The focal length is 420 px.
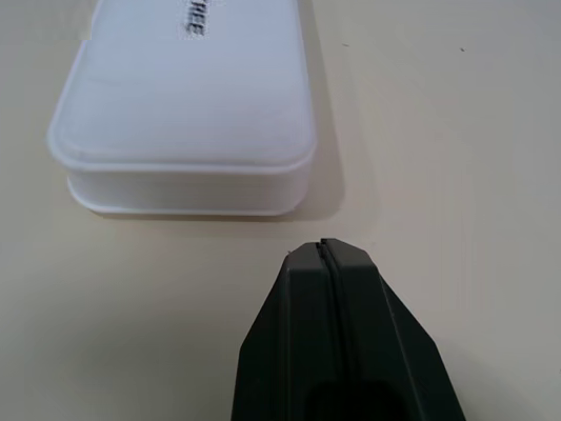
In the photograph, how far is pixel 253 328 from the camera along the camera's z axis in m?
0.068

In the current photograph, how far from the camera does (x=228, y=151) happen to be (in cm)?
10.9

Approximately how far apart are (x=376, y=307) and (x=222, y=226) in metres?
0.071

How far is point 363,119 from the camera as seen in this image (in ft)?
0.514

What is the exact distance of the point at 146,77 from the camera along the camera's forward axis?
123 millimetres

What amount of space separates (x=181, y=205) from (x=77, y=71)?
52 millimetres

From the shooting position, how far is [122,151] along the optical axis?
107 mm

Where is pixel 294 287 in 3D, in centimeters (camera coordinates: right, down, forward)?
(0.2, 1.3, 6.8)

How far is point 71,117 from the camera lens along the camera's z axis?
113 mm

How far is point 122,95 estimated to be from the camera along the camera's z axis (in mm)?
119

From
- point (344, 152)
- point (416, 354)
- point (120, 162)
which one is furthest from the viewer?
point (344, 152)

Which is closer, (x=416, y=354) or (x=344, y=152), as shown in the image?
(x=416, y=354)

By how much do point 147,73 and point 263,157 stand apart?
0.153 feet

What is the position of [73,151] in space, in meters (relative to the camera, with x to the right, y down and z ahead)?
(-0.053, -0.015, 0.107)

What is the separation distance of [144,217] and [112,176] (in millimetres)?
21

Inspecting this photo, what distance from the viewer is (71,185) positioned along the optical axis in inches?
4.63

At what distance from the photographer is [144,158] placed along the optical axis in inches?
4.21

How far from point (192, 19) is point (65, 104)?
0.167ft

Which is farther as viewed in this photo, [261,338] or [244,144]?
[244,144]

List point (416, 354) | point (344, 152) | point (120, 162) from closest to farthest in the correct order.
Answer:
point (416, 354) < point (120, 162) < point (344, 152)

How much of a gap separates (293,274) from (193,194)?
56mm

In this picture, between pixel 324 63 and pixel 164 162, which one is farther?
pixel 324 63

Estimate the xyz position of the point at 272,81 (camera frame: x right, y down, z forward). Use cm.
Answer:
(-0.2, -3.9, 12.6)
